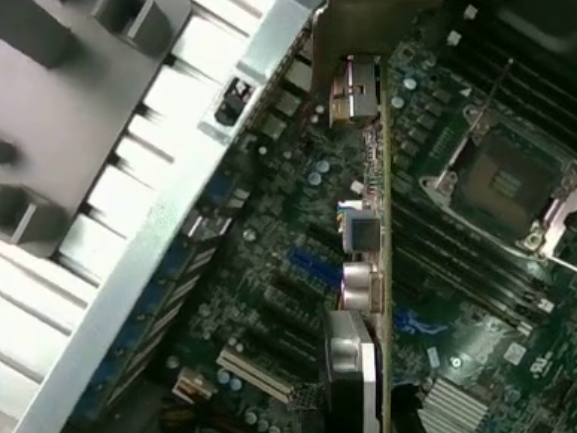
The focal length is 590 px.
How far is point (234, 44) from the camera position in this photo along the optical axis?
0.415 metres

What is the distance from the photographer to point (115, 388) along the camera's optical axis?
301mm

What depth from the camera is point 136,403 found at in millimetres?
351

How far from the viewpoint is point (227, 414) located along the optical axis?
0.389 meters

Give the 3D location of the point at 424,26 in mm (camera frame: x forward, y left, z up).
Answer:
(392, -91, 127)

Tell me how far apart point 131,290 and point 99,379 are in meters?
0.066

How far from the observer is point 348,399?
130mm

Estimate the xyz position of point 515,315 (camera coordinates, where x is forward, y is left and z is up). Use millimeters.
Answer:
(392, -155, -68)

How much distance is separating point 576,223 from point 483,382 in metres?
0.126

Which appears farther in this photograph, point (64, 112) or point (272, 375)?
point (64, 112)

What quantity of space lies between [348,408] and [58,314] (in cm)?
34.0

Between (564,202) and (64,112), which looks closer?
(564,202)

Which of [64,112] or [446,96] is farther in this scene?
[64,112]

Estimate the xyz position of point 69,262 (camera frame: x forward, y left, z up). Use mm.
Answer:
(420, 153, -32)

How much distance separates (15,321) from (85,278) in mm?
59

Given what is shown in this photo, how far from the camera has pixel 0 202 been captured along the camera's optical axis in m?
0.383

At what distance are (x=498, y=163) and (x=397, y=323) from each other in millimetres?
128

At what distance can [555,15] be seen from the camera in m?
0.356

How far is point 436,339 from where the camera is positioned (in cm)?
39.4

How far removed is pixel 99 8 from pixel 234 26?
0.297ft

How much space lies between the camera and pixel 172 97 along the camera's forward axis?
41.7 cm
